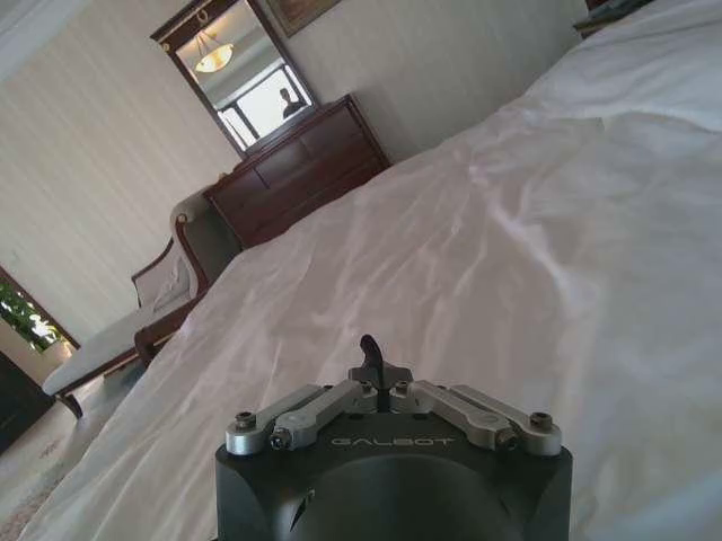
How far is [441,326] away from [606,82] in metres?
0.583

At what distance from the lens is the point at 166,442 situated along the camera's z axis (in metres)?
0.611

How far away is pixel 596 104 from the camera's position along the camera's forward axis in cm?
76.1

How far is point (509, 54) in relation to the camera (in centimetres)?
295.0

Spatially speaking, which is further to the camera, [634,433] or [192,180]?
[192,180]

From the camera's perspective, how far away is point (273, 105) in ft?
10.219

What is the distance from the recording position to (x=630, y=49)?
78.1cm

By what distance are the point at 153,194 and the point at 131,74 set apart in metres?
0.855

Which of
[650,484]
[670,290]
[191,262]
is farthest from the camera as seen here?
[191,262]

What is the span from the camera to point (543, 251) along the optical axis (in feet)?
1.611

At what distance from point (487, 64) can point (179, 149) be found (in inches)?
89.82

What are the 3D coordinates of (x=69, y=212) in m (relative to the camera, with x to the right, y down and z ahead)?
(-2.292, -0.495, 3.501)

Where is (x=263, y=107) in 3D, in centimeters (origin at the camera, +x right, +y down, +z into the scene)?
(-65.9, -118.4, 312.4)

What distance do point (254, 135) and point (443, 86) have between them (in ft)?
4.542

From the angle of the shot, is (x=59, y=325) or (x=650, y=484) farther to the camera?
(x=59, y=325)

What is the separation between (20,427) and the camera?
402.1cm

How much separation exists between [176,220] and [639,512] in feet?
9.244

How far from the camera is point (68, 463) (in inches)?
105.96

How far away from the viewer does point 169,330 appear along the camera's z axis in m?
1.640

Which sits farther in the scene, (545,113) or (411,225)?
(545,113)

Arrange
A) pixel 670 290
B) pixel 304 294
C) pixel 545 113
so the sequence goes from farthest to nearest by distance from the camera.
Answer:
pixel 545 113, pixel 304 294, pixel 670 290

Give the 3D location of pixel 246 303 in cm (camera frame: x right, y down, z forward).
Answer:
(-25.0, 6.7, 100.5)

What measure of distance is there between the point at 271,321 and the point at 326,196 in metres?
2.207
